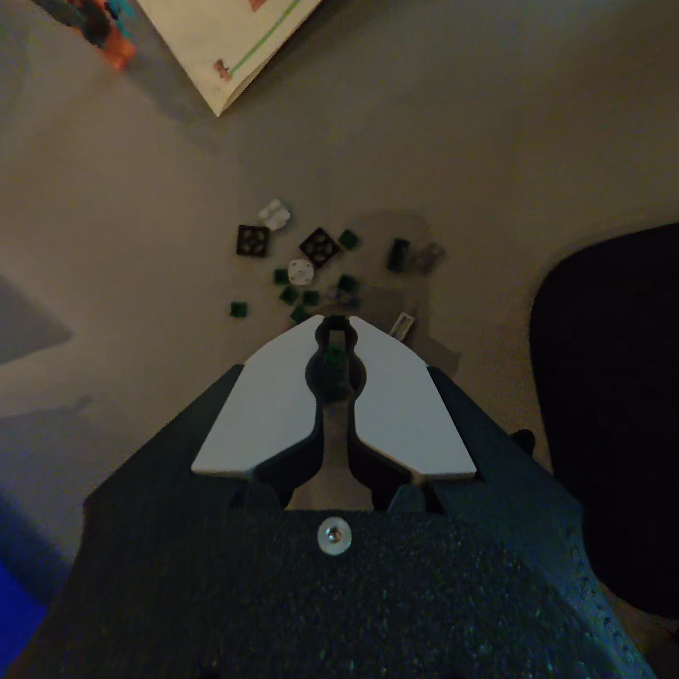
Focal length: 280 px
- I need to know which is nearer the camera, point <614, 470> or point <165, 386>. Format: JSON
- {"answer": "point <614, 470>"}
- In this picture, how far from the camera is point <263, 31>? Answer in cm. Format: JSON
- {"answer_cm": 14.6}
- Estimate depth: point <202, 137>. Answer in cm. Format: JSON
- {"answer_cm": 15.9}
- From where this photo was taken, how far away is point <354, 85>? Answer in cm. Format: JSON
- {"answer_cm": 15.3}
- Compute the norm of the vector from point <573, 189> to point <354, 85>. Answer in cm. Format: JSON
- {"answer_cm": 12.7}
